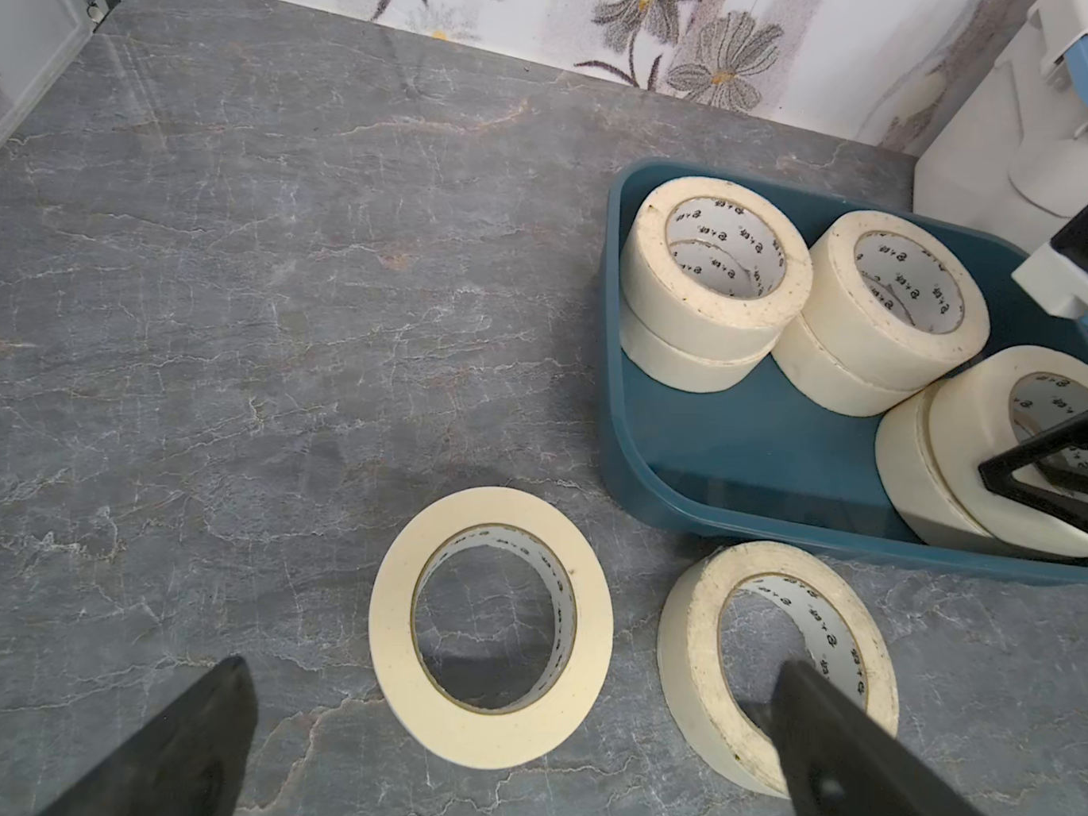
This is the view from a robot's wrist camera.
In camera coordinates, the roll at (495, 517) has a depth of 272 millimeters.
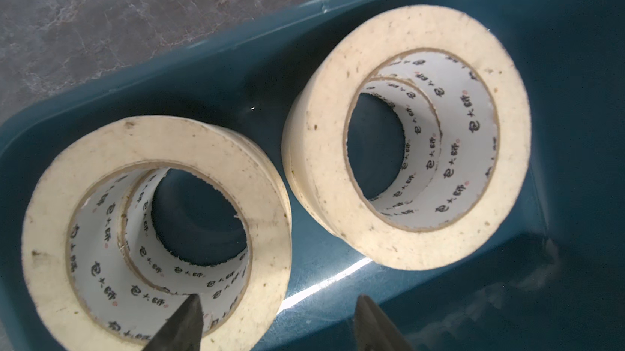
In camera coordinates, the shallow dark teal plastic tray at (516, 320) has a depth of 189 millimeters.
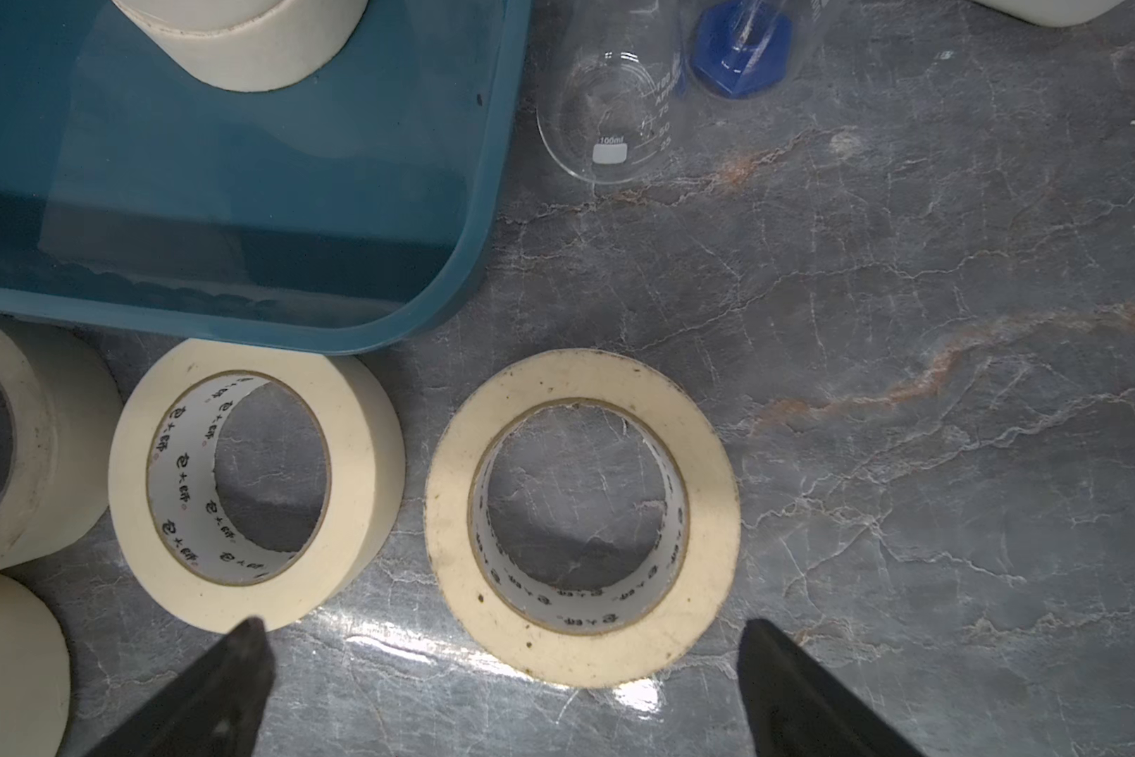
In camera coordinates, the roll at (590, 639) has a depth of 172 millimeters.
